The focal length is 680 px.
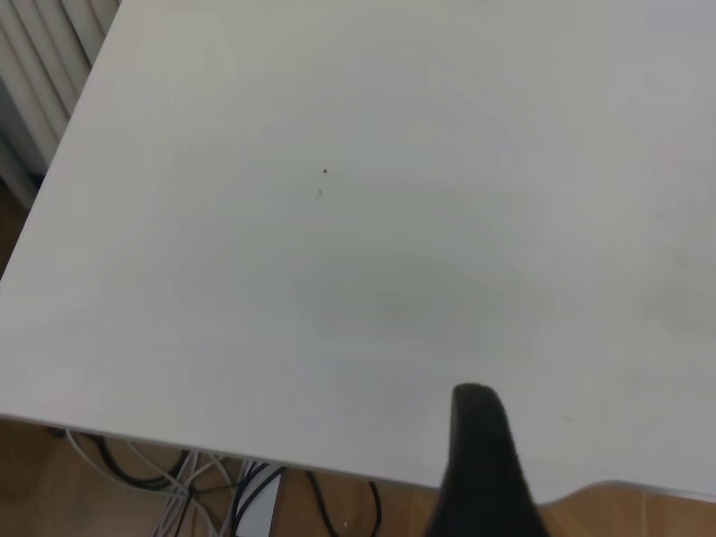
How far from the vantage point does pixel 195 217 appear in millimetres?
551

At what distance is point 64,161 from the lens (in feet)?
1.881

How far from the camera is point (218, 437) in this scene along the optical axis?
1.570 ft

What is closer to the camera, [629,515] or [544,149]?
[544,149]

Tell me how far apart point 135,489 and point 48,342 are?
1.258m

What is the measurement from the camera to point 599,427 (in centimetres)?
48.6

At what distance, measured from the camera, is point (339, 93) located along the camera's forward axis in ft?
1.991

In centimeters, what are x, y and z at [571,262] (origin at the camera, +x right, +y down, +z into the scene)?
(16.1, -1.1, 54.0)

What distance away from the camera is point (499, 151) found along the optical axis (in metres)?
0.584

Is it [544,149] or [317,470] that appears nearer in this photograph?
[317,470]

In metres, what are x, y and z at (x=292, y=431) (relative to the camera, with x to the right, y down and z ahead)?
(-0.051, 0.109, 0.481)

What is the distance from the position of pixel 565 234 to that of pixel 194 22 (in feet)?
1.266

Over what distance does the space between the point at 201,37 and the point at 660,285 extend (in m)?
0.450

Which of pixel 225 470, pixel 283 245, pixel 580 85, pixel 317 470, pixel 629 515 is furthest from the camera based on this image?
pixel 225 470

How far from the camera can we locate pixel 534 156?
0.582 metres

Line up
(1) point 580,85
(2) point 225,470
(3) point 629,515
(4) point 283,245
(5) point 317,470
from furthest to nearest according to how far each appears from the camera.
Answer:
(2) point 225,470
(3) point 629,515
(1) point 580,85
(4) point 283,245
(5) point 317,470

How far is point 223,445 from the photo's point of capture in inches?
18.75

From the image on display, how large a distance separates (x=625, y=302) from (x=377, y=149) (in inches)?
9.24

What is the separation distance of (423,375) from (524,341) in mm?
80

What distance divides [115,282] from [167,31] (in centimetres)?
25.2

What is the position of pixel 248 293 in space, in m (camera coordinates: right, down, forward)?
(-0.089, 0.013, 0.524)

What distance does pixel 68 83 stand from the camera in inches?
39.67

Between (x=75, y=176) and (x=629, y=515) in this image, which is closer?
(x=75, y=176)
